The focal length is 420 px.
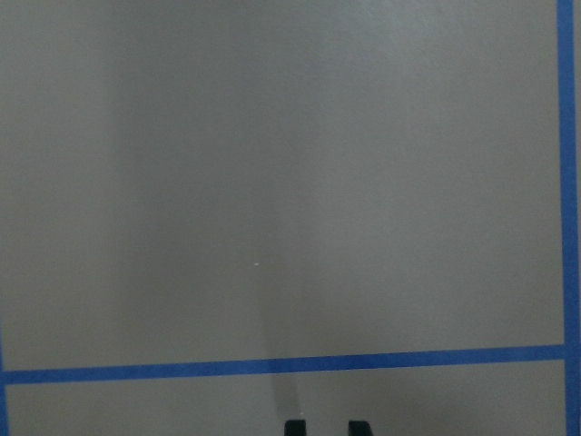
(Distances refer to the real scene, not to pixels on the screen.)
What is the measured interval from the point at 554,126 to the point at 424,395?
20.1 cm

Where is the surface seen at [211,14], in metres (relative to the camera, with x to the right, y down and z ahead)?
(-0.056, -0.144, 0.298)

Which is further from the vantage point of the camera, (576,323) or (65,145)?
(65,145)

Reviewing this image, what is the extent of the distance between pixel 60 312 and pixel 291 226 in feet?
0.597

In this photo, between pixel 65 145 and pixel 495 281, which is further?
pixel 65 145

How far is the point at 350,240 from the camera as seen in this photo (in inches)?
11.43

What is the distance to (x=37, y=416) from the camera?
0.309 m

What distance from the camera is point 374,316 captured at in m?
0.289

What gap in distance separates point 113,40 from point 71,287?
18.3 cm

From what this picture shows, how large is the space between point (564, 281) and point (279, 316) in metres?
0.193

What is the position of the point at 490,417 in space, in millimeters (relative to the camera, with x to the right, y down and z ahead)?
(135, 136, 283)

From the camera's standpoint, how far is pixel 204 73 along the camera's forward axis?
0.979 feet

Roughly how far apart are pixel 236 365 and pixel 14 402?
172mm

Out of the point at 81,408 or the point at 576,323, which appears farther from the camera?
the point at 81,408

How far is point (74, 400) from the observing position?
307mm

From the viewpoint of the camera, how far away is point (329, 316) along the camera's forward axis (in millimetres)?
291

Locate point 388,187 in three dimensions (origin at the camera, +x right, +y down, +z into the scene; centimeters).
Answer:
(6.7, -2.0, 28.8)

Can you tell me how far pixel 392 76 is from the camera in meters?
0.288

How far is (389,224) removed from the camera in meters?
0.288

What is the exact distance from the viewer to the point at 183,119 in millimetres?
300

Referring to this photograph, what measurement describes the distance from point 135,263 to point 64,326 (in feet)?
0.234
